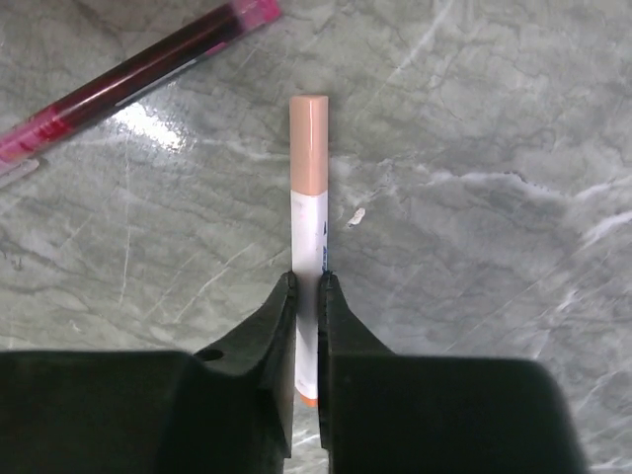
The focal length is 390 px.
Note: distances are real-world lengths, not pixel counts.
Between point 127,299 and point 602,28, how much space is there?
190 mm

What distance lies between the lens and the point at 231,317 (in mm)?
158

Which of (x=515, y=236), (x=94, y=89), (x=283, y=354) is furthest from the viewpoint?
(x=515, y=236)

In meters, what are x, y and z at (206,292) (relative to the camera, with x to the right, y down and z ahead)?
(-0.046, 0.023, 0.154)

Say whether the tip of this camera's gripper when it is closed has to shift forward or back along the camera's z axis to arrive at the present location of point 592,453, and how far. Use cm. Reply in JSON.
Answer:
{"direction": "forward", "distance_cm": 3.6}

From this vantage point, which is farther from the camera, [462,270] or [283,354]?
[462,270]

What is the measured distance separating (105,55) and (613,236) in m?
0.187

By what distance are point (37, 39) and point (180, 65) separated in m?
0.046

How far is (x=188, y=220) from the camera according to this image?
142mm

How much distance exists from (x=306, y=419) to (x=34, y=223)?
14.2 cm

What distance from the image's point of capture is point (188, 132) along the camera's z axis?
13.0 cm

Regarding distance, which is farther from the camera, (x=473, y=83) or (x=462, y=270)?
(x=462, y=270)

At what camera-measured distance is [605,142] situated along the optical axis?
0.129m

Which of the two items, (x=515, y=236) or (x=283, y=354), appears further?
(x=515, y=236)

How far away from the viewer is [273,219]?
0.142 meters

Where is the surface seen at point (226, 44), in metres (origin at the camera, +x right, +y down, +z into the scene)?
(-0.030, -0.059, 0.120)

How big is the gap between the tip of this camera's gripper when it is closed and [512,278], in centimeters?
7.8

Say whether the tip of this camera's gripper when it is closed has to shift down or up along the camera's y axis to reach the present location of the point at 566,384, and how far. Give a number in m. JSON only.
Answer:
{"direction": "down", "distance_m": 0.047}

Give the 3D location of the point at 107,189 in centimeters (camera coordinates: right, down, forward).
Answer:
(-7.8, -1.7, 13.8)

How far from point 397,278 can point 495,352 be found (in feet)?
0.184

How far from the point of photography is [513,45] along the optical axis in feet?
0.389

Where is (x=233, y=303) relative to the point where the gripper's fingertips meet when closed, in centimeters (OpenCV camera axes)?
(-3.1, 0.9, 0.7)

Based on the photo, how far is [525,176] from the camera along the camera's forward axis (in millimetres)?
134

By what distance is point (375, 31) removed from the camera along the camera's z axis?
118 millimetres

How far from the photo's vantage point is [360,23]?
0.384 ft

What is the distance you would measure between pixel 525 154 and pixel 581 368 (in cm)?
10.1

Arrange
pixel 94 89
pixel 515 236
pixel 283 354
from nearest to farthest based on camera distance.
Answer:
pixel 283 354
pixel 94 89
pixel 515 236
